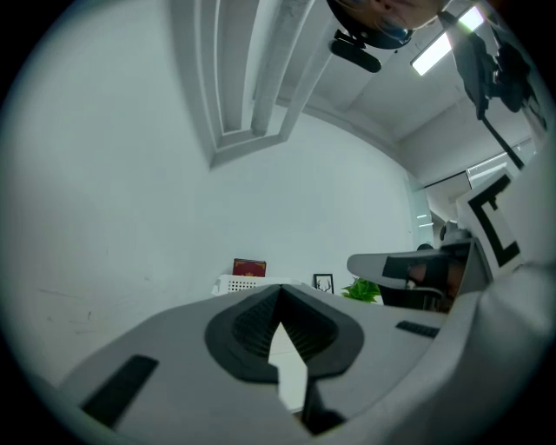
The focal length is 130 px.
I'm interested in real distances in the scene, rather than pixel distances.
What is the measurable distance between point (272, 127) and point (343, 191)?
2.768ft

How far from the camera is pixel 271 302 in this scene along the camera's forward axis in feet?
0.302

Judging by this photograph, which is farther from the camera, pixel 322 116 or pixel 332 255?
pixel 322 116

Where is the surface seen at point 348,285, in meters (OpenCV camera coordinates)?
(0.570, 0.520, 0.935)

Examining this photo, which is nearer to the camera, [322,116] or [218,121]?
[218,121]

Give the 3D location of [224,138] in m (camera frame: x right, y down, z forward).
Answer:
(-0.412, -0.633, 0.852)

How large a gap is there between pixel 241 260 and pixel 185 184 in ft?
1.519

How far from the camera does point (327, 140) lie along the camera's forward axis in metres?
1.153

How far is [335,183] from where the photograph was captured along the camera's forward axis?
1067 millimetres

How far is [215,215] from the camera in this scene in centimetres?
75.2

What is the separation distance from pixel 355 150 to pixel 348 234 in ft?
3.311

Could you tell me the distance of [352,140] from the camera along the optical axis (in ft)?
4.274

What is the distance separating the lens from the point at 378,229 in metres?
1.150

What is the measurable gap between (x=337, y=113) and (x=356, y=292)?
91.81 inches

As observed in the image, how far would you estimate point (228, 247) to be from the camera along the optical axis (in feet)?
2.430

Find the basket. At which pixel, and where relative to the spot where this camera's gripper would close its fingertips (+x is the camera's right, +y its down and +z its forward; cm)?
(247, 284), offset (-14.8, 22.3, 42.5)

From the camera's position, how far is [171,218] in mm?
452

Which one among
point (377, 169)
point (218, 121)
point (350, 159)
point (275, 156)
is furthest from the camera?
point (377, 169)
